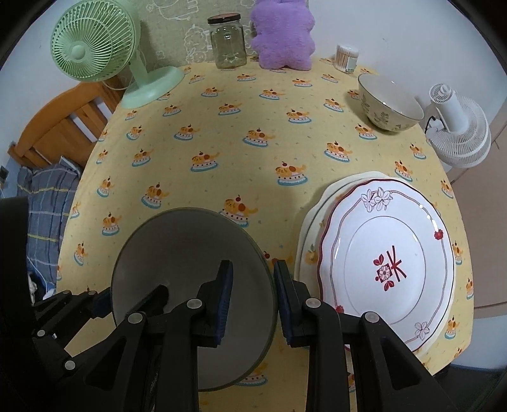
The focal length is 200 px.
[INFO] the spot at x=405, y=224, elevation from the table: 3.0cm
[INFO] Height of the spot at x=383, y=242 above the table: 2.8cm
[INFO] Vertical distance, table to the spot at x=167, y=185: 0.0cm
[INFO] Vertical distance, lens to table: 20.2cm
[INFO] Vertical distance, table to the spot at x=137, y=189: 0.0cm
